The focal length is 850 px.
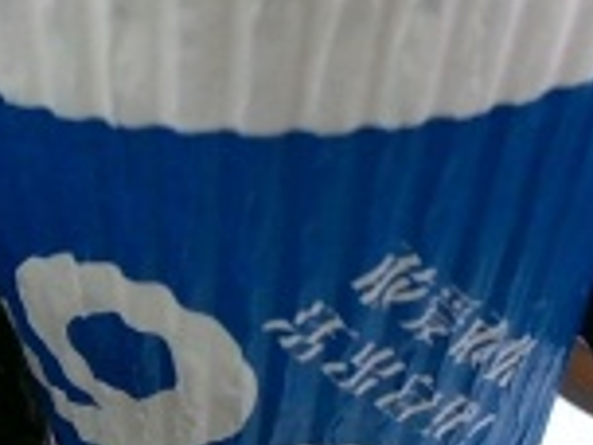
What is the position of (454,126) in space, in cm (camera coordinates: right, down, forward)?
(1.1, -0.7, 6.0)

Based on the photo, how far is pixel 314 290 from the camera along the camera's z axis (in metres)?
0.067

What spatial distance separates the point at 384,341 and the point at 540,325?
0.057ft

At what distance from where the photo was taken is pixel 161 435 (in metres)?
0.081

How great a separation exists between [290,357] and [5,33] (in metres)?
0.035

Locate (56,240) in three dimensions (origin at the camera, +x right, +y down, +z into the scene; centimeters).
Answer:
(-2.0, 0.1, 6.8)

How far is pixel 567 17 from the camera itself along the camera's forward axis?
58 millimetres

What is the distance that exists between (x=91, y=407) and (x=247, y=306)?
2.5 cm

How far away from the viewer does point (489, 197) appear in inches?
2.57

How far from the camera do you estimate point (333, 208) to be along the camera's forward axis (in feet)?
0.204

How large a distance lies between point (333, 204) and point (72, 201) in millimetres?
20

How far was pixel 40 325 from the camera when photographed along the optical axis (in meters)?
0.078

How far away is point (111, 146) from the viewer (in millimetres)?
60

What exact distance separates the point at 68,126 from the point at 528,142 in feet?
0.109

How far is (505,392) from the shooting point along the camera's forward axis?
8.4 centimetres

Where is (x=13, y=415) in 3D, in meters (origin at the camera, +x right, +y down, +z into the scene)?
(-0.034, 0.023, 0.100)

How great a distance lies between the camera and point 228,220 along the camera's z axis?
6.3 centimetres
